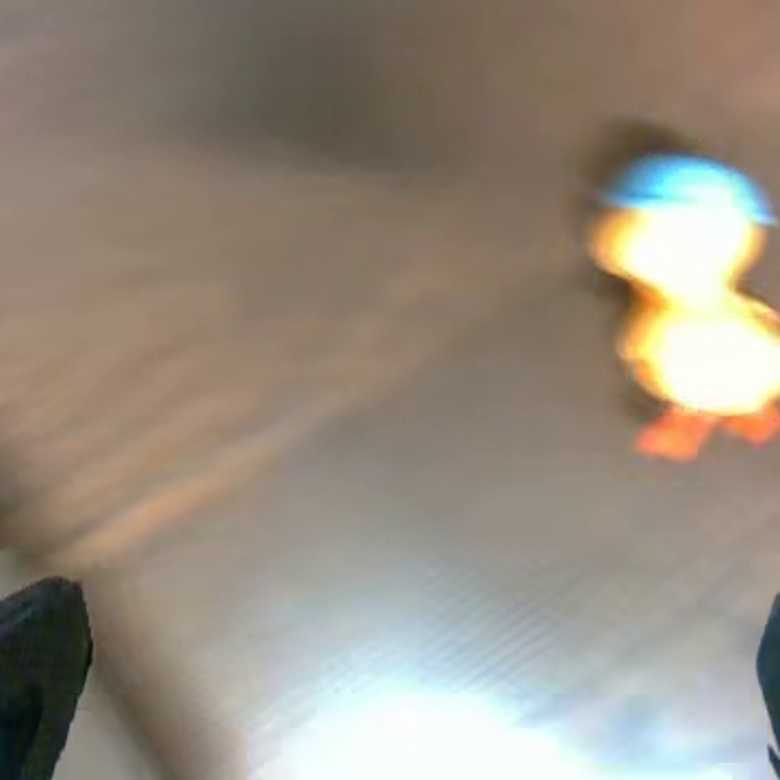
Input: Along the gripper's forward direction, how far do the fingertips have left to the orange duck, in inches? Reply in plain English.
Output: The orange duck is 7.8 in ahead.
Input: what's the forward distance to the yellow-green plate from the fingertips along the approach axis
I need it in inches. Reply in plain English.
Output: I can't find the yellow-green plate in this picture.
